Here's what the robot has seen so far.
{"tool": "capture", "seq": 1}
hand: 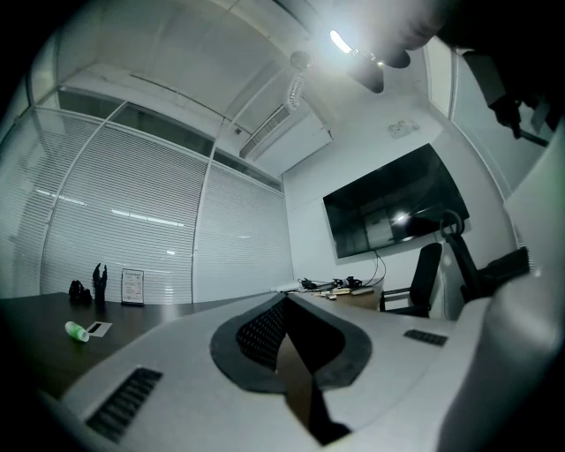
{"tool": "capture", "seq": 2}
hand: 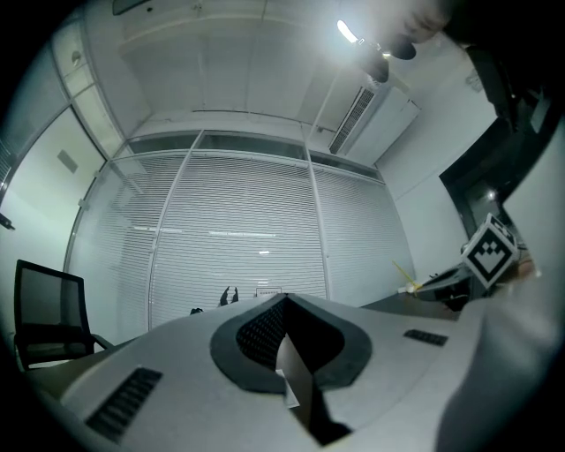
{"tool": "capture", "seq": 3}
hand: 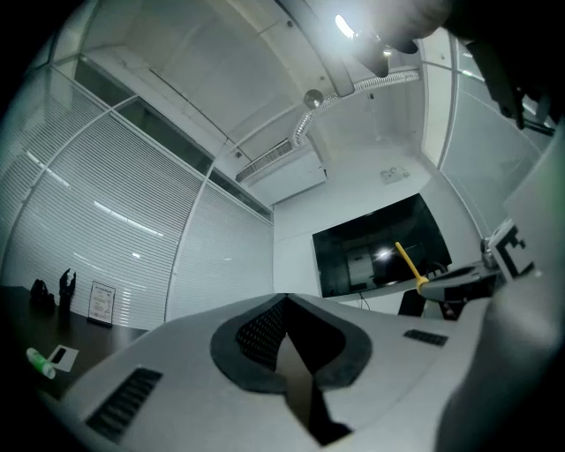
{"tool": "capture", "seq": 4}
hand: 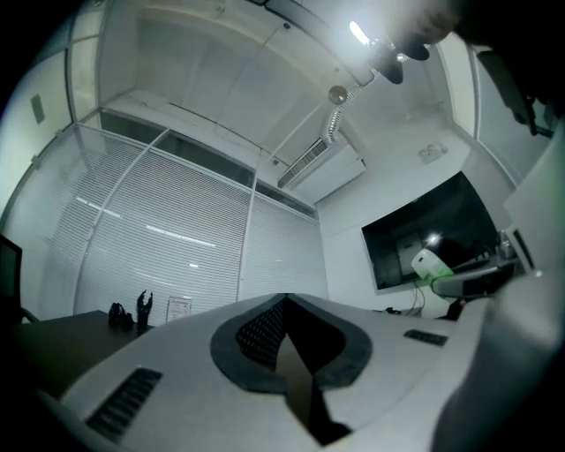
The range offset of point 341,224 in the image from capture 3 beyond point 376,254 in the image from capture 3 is 0.3 m.
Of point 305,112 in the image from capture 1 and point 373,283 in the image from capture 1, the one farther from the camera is point 305,112 in the image from capture 1.
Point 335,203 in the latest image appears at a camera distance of 2.2 m.
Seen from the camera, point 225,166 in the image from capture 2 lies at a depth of 1.1 m.
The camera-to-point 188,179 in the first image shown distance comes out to 1.1 m.
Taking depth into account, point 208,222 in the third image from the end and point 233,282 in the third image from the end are 0.5 m apart.
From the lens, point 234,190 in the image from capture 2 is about 1.1 m away.
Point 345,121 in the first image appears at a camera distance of 1.7 m.
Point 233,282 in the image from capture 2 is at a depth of 0.8 m.
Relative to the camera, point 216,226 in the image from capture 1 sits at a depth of 1.2 m.
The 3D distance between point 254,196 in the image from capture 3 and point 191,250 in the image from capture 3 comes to 1.3 m.
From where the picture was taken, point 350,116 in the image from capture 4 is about 1.5 m away.
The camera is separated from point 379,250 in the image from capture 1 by 1.1 m.
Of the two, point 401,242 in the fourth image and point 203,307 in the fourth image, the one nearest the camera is point 203,307 in the fourth image.
